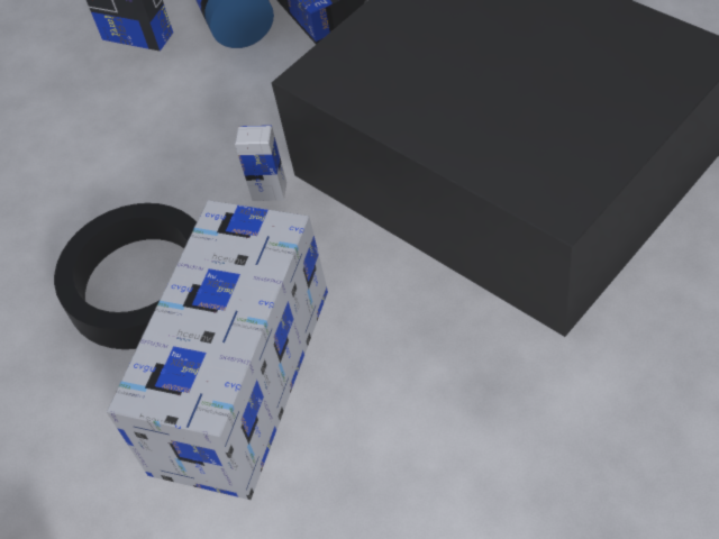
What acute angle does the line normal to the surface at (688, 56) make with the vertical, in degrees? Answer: 0
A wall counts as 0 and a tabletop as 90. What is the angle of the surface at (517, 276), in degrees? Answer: 0
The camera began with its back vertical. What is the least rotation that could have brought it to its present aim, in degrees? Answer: 53
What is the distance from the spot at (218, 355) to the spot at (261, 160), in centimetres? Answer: 17.7
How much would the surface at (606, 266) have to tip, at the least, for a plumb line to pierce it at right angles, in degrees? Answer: 90
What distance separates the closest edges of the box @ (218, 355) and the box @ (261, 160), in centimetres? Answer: 6.4
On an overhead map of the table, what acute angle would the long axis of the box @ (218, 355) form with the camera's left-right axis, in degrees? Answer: 74
